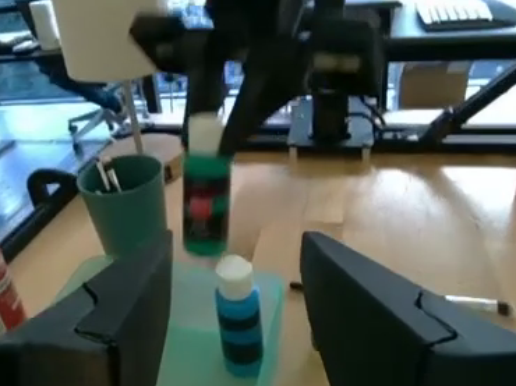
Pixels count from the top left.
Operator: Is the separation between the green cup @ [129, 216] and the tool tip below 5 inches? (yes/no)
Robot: no
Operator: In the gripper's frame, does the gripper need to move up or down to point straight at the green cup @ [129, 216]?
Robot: down
